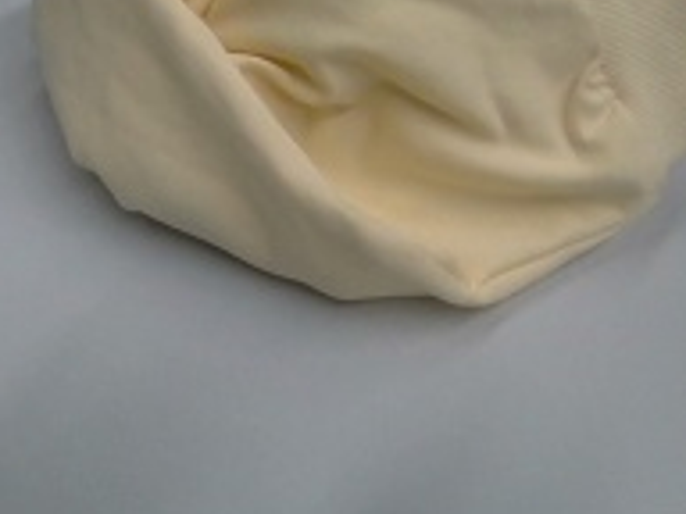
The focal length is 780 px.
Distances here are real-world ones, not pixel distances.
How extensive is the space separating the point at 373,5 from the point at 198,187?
6.5cm

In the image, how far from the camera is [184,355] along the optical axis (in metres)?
0.202

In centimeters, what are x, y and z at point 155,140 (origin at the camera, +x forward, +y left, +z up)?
(20.4, 5.1, 3.1)

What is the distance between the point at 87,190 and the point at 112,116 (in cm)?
3.7

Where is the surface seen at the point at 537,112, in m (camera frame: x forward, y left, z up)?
(0.225, -0.055, 0.041)

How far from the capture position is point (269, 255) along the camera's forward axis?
0.681ft

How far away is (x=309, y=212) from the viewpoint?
0.193 metres

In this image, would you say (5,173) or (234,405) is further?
(5,173)

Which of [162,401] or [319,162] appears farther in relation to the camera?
[319,162]

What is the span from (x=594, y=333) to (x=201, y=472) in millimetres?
116

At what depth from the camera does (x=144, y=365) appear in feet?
0.651

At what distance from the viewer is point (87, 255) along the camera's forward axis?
8.65 inches

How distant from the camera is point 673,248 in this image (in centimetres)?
25.4

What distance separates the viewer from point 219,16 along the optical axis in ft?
0.687

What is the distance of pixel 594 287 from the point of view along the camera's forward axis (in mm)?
238

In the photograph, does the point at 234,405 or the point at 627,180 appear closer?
the point at 234,405

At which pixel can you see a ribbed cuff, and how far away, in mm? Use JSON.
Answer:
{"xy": [655, 19], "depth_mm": 231}

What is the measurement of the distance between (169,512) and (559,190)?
5.41 inches
